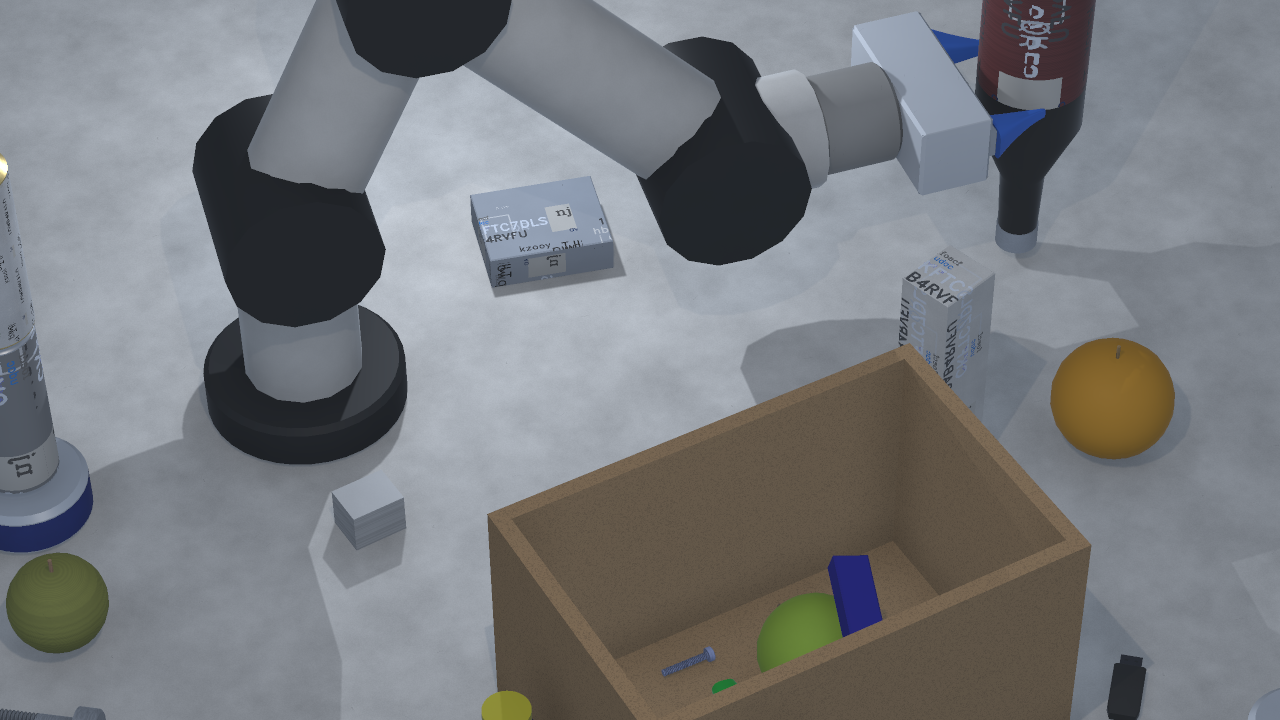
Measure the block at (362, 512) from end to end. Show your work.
True span ≈ 4.8 cm
Opposite edges: (336, 524), (401, 495)
Span in the image = sqrt((401 - 336)^2 + (524 - 495)^2) = 71 px
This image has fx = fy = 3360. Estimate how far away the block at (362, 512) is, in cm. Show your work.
Depth = focal length * true span / span in the image = 3360 * 4.8 / 71 = 227.2 cm
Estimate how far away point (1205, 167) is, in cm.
249.7
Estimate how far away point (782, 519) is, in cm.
214.7
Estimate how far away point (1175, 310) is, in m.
2.385
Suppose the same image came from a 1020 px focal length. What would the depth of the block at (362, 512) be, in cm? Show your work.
Depth = focal length * true span / span in the image = 1020 * 4.8 / 71 = 69.0 cm
